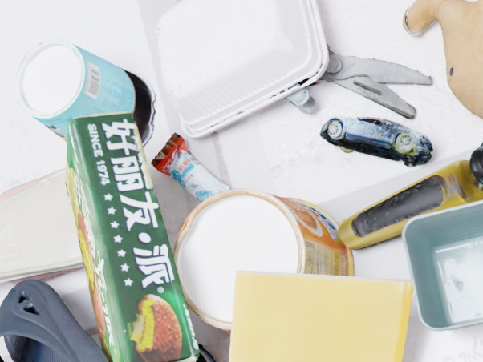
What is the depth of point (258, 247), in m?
0.608
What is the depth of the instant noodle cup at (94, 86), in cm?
74.9
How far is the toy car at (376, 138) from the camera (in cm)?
67.2
